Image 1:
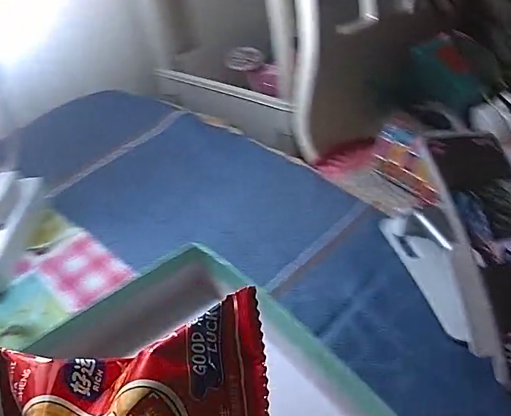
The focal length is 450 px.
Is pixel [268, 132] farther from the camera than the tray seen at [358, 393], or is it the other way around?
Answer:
I think pixel [268, 132].
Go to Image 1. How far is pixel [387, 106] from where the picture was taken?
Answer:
I'd say 17.9 inches.
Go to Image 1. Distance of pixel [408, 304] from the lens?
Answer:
I'd say 10.8 inches.
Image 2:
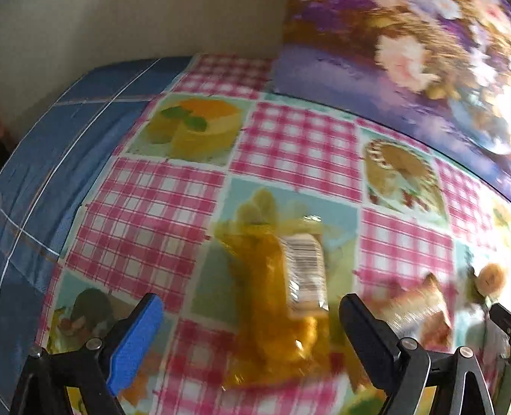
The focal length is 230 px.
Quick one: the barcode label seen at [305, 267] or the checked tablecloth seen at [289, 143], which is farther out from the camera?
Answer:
My answer is the checked tablecloth.
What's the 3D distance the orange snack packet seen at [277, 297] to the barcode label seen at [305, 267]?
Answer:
My estimate is 0.9 inches.
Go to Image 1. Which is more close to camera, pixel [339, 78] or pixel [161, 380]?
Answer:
Pixel [161, 380] is nearer.
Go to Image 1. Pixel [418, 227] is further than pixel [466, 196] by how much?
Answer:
Depth difference is 2.1 inches.
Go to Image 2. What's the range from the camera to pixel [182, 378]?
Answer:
Estimated at 4.6 inches.
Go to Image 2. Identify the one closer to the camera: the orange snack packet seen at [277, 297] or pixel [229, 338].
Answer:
It looks like the orange snack packet seen at [277, 297] is nearer.
